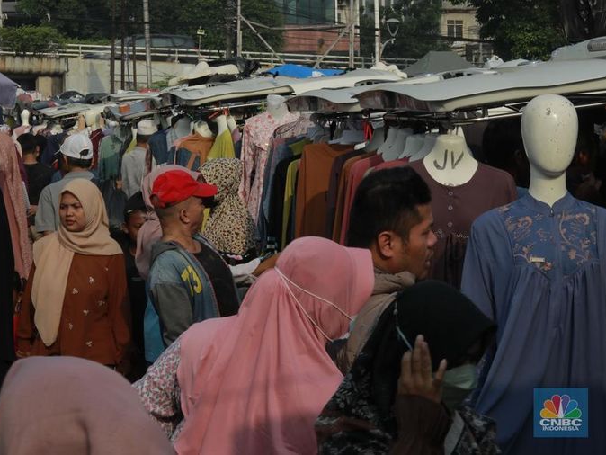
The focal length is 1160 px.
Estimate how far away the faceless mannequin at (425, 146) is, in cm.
607.2
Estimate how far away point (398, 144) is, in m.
6.473
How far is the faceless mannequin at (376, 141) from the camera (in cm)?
714.5
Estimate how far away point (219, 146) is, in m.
10.984
